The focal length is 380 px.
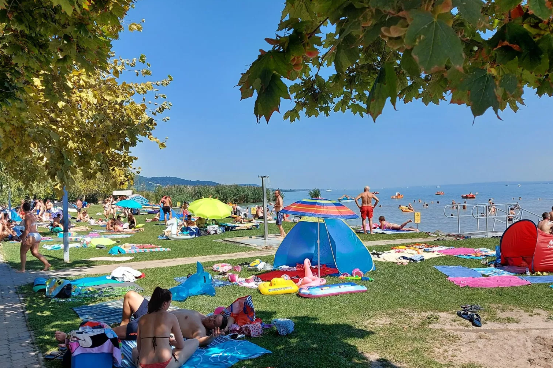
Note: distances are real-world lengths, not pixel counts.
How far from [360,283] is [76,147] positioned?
609 cm

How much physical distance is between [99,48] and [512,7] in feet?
13.7

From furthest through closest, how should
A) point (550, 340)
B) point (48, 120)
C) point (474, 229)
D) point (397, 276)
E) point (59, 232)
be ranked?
point (474, 229), point (59, 232), point (397, 276), point (48, 120), point (550, 340)

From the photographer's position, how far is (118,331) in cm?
527

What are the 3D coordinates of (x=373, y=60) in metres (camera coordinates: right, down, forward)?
(1.00, -1.27, 3.89)

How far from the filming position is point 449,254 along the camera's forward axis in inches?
434

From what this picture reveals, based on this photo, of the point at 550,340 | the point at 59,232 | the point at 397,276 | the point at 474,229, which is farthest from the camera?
the point at 474,229

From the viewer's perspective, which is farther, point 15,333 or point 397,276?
point 397,276

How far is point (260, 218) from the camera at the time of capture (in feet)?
82.4

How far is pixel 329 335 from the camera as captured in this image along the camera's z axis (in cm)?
515

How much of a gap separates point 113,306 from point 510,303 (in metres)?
6.99

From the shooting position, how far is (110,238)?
17131mm

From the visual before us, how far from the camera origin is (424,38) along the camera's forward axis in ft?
4.16

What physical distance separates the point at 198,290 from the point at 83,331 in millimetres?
3254

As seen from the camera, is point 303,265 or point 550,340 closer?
point 550,340

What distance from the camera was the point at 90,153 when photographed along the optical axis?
5712 millimetres

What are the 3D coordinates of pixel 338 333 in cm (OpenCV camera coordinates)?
(86, 208, 525)

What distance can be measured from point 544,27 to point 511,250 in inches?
353

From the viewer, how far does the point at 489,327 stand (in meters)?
5.47

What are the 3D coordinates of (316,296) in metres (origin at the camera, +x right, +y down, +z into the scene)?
(0.75, 2.12, 7.08)

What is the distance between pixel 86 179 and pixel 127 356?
262cm

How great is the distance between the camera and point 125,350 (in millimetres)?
4870

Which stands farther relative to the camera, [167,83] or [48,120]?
[167,83]
